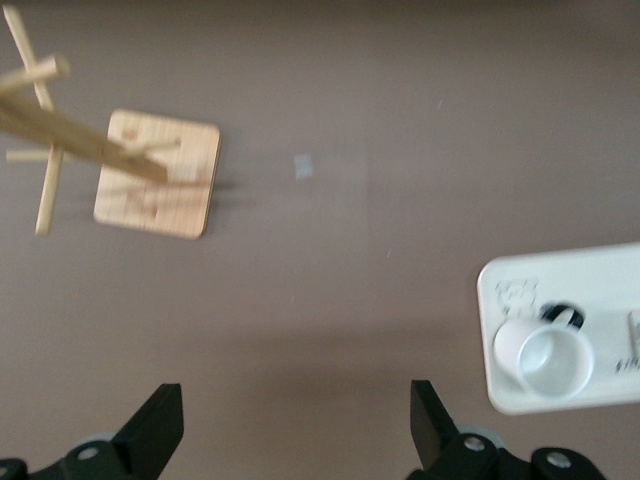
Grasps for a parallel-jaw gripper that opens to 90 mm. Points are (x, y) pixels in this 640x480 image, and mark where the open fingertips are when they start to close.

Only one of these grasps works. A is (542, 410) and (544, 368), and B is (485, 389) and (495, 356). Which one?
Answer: A

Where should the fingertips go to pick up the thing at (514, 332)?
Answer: [[529, 308], [543, 339]]

